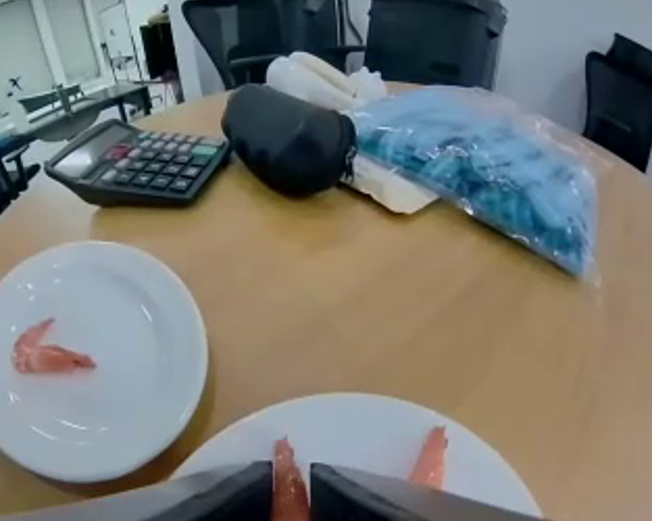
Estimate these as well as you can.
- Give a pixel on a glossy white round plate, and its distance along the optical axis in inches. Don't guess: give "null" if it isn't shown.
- x=365, y=426, 4.4 in
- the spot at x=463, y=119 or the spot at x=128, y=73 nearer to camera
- Of the spot at x=463, y=119 and the spot at x=128, y=73, the one in front from the camera's view is the spot at x=463, y=119.
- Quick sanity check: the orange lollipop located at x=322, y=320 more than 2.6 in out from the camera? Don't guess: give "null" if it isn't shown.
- null
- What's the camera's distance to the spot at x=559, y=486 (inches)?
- From the viewpoint of this photo, the spot at x=559, y=486 is 4.0 in away.
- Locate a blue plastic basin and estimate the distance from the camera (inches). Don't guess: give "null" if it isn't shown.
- null
